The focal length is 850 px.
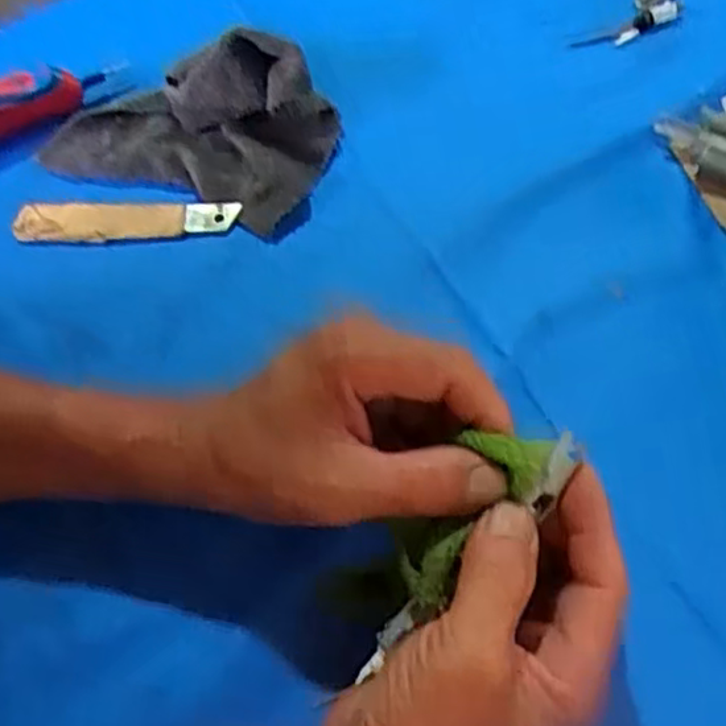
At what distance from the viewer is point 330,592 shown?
376 mm

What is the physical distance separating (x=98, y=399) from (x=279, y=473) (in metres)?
0.095

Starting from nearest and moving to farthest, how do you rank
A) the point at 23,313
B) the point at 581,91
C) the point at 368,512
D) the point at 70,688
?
1. the point at 368,512
2. the point at 70,688
3. the point at 23,313
4. the point at 581,91

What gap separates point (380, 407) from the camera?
343mm

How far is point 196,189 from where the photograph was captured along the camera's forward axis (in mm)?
471

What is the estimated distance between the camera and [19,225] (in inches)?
18.31

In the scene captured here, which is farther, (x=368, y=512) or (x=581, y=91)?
(x=581, y=91)

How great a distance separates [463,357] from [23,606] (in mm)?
225

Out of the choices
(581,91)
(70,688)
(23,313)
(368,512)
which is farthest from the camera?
(581,91)

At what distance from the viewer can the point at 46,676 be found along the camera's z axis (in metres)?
0.360

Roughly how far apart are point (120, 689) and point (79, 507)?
83 millimetres

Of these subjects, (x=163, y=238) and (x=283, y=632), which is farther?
(x=163, y=238)

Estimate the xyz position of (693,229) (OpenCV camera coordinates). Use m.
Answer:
(0.179, -0.073, 0.459)

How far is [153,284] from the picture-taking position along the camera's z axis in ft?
1.522

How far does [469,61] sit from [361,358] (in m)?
0.351

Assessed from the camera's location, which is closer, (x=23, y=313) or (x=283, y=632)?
(x=283, y=632)

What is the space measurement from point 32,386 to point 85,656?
0.389 feet

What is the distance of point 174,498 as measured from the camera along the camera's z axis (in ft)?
1.130

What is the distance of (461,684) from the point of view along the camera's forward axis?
268mm

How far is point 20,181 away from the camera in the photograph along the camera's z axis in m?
0.487

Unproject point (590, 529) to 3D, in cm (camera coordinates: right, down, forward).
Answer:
(8.4, 6.2, 31.3)

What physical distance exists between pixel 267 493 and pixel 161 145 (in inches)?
9.76

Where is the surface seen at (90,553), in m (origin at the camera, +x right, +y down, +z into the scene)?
(-0.124, 0.087, 0.386)
